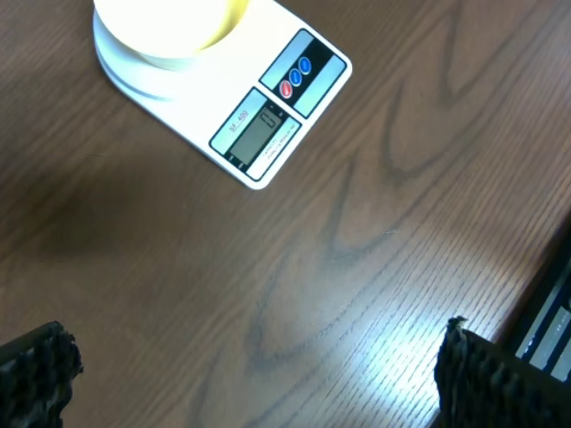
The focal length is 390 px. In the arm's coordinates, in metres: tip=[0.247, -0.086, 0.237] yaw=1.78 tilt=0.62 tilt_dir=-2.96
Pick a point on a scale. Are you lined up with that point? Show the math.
Scale: pixel (242, 102)
Where the gripper would land if lowered straight down: (252, 300)
Gap right in the picture ≈ -0.012 m
Gap up in the picture ≈ 0.172 m
Picture right, in the arm's axes = (cos(yaw), sin(yaw)) = (cos(1.78), sin(1.78)) = (-0.208, 0.978)
Picture up, in the arm's axes = (-sin(yaw), cos(yaw)) = (-0.978, -0.208)
Move = gap right × picture right + gap up × picture up = -0.012 × (-0.208, 0.978) + 0.172 × (-0.978, -0.208) = (-0.166, -0.048) m
Target = tip + move = (0.247, -0.086) + (-0.166, -0.048) = (0.081, -0.134) m
Distance to move = √((-0.166)² + (-0.048)²) = 0.173 m
Lined up (within 0.02 m)? 0.173 ≥ 0.02, so no
